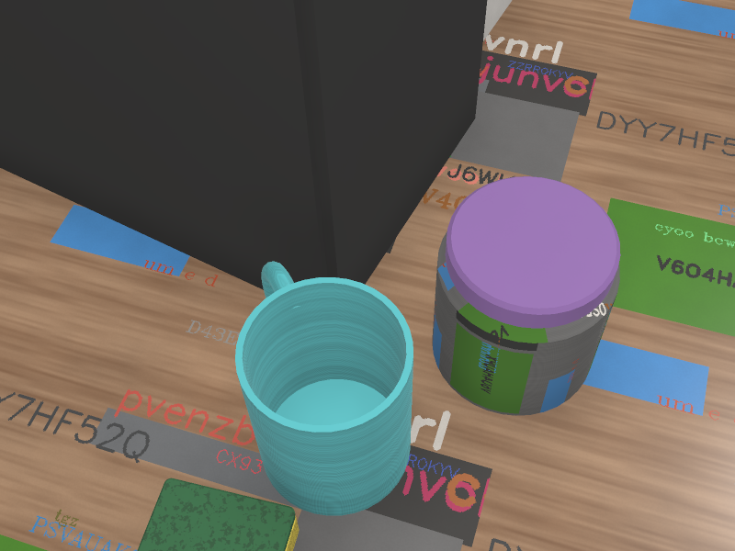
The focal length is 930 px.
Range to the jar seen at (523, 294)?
~39.7 centimeters

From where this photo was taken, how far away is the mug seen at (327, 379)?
~48.1 centimeters

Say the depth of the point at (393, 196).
~50.2 centimeters

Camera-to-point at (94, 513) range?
~44.7 centimeters

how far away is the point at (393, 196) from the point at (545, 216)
~10.7 centimeters

